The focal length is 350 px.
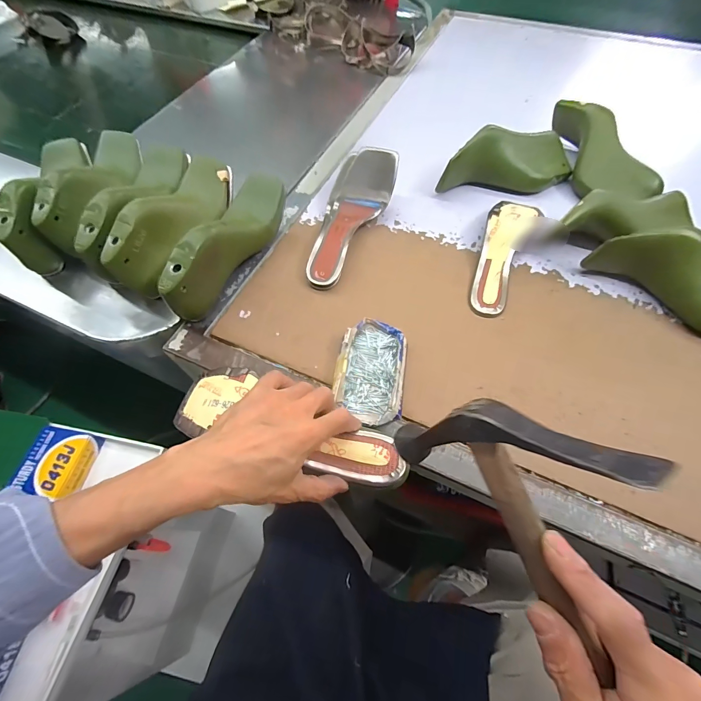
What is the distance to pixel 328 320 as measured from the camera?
1.539 feet

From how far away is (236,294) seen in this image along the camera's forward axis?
0.503m

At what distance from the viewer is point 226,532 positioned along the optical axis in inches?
35.32

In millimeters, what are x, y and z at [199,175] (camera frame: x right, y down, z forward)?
(-228, -265, 529)

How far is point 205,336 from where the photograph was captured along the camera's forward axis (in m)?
0.474

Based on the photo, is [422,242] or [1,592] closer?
[1,592]

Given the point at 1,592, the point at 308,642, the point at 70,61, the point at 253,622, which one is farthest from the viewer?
the point at 70,61

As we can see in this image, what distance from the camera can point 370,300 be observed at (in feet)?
1.577

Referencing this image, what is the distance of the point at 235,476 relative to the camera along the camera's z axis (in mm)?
252

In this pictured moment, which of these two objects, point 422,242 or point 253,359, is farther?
point 422,242

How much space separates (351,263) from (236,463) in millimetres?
344

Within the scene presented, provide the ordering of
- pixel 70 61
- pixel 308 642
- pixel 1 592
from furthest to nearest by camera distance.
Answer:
pixel 70 61, pixel 308 642, pixel 1 592

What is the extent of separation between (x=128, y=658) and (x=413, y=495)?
24.32 inches

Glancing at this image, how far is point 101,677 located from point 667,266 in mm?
1032

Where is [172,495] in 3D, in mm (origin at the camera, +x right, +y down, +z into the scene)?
(-120, 98, 236)

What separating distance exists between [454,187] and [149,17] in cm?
134.1

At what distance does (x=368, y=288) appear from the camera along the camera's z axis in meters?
0.492

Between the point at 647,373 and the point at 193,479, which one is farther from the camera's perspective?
the point at 647,373

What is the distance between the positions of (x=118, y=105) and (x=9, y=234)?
3.540ft

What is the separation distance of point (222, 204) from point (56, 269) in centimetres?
27.0

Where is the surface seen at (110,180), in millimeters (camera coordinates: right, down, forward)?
(-381, -270, 556)

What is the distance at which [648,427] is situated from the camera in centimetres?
39.0

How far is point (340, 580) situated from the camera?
0.469 m
